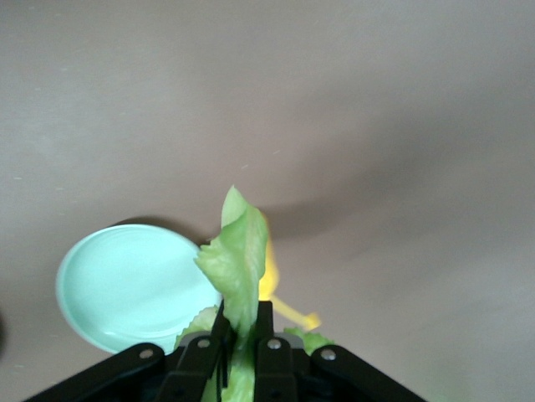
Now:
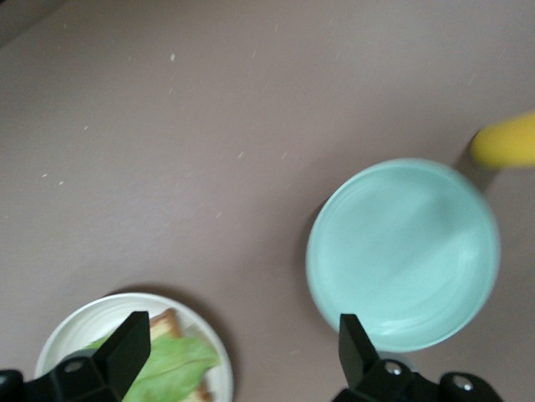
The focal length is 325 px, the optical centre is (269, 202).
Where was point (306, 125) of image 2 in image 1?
[83, 166]
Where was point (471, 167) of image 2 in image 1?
hidden
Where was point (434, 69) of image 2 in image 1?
[211, 148]
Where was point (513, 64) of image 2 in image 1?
[283, 162]
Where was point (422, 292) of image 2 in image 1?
[163, 318]
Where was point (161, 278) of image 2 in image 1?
out of view
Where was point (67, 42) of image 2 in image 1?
out of view
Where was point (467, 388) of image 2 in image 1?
on the gripper
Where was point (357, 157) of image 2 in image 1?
[126, 205]
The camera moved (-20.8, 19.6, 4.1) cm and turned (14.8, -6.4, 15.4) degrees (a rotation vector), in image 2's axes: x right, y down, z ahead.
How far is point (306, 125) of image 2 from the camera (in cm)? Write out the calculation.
Match in image 1: (83, 166)
Lens distortion: small
Corrected for the turn = (83, 166) rotated by (-14.8, 6.4, -15.4) degrees = (133, 294)
Disparity in x = 133 - 306 = -173 px
Pixels from centre = 133 - 269 = -136 px
Depth = (focal length * move right - pixels from centre * move ahead) / disparity = (325 * (-20.8) - (-136) * 4.1) / (-173) = (-6760 - (-557.6)) / (-173) = -6202.4 / (-173) = 35.9 cm
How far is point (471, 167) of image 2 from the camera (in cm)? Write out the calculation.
Match in image 1: hidden, so can't triangulate
Depth ~ 35.8 cm
